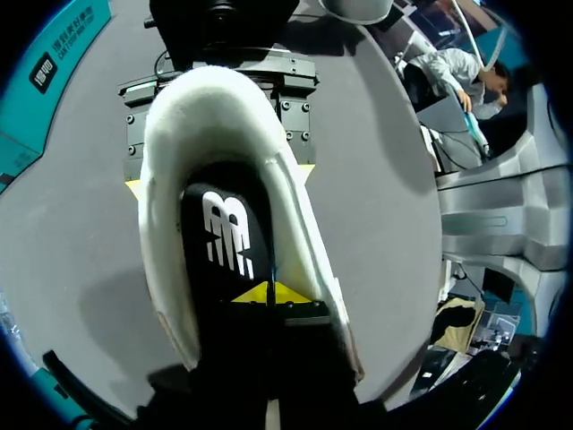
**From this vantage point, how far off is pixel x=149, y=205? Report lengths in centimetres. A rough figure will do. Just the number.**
6

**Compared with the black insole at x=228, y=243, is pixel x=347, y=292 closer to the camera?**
No.

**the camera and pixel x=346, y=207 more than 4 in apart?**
Yes.

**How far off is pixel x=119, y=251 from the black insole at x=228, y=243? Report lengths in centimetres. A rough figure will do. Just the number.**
12

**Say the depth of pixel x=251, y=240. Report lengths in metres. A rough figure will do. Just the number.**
0.12

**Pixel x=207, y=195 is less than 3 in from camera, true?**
No.

